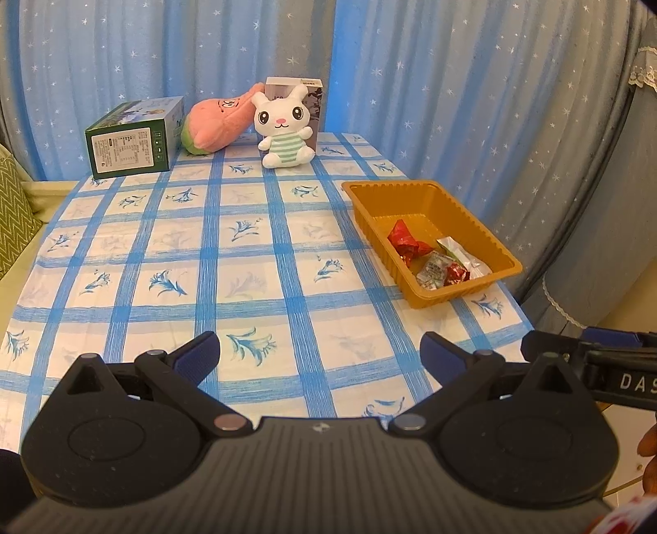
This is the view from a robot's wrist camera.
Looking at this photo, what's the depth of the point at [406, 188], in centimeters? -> approx. 57.6 centimeters
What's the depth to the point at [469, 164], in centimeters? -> approx. 102.5 centimeters
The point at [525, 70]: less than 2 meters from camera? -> yes
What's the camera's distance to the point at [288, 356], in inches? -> approx. 13.6 inches
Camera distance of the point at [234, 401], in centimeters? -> approx. 29.4 centimeters
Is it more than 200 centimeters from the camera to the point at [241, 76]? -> no
